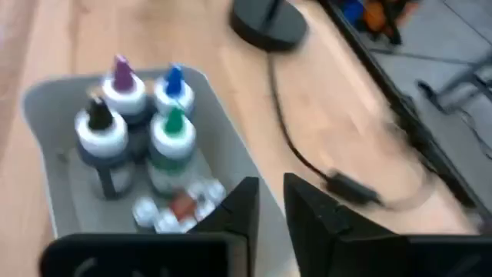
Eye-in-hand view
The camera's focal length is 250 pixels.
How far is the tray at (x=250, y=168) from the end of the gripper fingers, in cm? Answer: 9.6 centimeters
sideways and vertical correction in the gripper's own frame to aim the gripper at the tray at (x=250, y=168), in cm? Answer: left by 0.9 centimeters, then down by 3.8 centimeters
